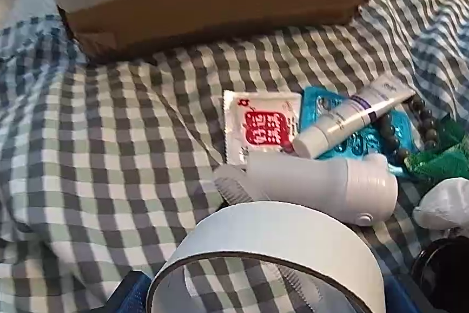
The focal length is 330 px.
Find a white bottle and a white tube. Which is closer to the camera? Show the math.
White bottle: at (324, 184), depth ≈ 19.3 cm
White tube: at (351, 122), depth ≈ 22.0 cm
Comparison: 19.3 < 22.0
Answer: white bottle
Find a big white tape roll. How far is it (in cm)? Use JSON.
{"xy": [275, 298], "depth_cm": 16.9}
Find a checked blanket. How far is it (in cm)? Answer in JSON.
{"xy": [10, 168], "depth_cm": 13.5}
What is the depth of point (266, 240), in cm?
8.9
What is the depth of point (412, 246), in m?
0.199
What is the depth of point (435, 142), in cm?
24.0
